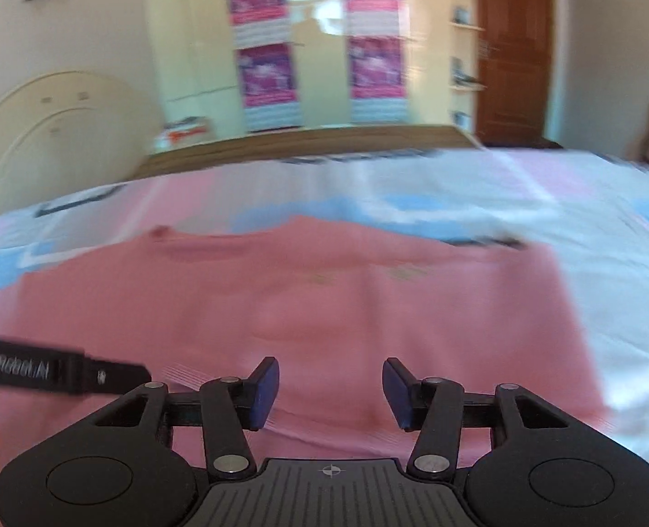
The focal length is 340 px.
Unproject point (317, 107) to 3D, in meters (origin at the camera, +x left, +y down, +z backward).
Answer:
(0.051, -1.106, -2.247)

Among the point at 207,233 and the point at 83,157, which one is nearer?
the point at 207,233

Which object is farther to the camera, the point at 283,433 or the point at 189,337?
the point at 189,337

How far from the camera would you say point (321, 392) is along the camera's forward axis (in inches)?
7.56

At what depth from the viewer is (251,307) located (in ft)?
0.825

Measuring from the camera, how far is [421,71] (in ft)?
6.791

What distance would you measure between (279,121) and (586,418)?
97.62 inches

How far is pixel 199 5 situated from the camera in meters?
1.742

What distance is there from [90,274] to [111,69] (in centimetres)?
189.8

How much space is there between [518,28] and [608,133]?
3.919 ft

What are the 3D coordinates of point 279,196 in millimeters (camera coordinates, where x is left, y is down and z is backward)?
(53, -81, -402)

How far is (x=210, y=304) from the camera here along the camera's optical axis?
25.6 centimetres

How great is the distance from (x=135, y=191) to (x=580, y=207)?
2.132 ft

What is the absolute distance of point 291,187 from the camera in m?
0.416

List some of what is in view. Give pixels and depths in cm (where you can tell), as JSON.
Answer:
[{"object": "wooden footboard", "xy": [309, 142], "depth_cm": 170.2}, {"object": "cream headboard-like panel", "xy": [48, 122]}, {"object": "brown door", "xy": [511, 53], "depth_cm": 226.5}, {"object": "sweater", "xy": [332, 296], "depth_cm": 25.4}]

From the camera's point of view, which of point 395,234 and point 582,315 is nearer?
point 582,315

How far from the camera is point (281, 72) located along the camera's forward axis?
209.1 centimetres

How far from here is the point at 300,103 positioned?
222.5 centimetres
